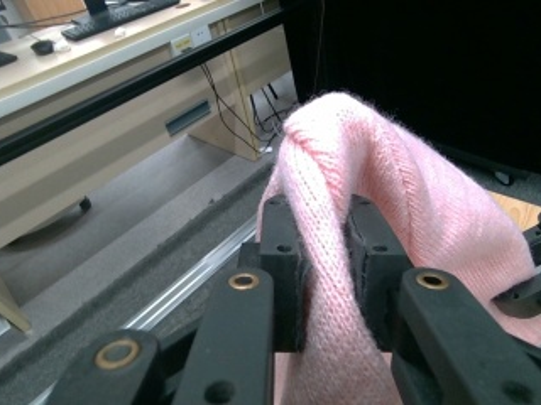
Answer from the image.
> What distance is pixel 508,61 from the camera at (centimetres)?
112 centimeters
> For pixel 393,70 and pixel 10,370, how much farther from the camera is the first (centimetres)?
28 centimeters
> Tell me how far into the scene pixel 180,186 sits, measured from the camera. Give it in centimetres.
171 centimeters
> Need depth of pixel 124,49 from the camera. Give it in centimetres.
114 centimeters
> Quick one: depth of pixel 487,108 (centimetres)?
126 centimeters
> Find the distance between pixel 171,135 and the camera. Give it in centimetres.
142 centimeters
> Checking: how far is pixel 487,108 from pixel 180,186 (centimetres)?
129 centimeters
